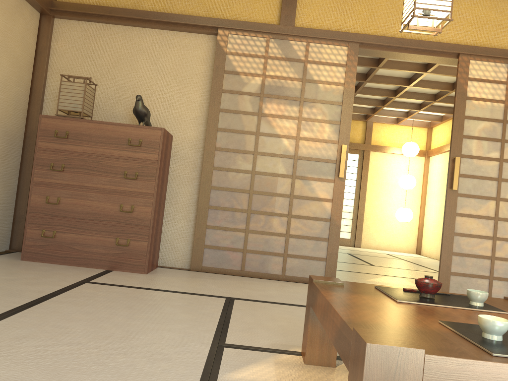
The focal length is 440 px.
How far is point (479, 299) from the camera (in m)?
1.636
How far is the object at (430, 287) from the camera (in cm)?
171.3
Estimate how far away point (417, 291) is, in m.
1.836
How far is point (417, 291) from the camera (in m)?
1.823
